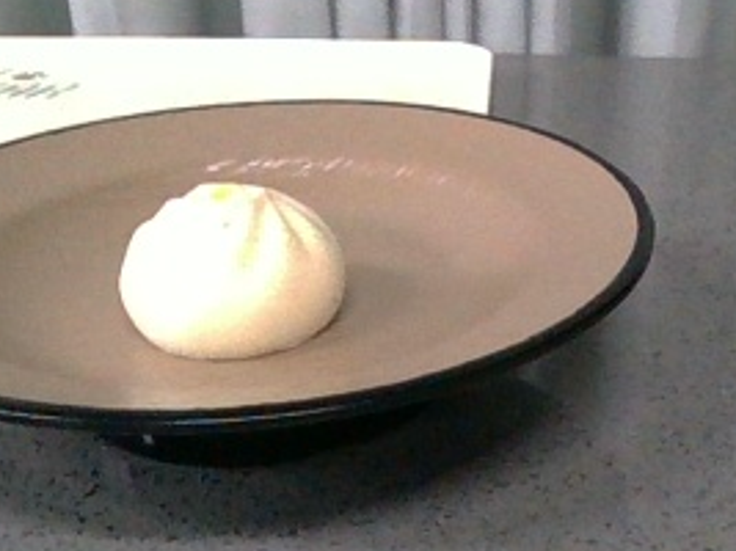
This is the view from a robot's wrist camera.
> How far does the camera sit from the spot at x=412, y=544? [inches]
Approximately 9.9 inches.
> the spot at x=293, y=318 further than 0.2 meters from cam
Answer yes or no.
Yes.
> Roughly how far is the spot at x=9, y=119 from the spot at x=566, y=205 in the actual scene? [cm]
Approximately 35.7 centimeters.
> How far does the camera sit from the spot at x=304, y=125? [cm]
Approximately 40.4 centimeters.
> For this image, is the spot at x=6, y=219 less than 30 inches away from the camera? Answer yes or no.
Yes.
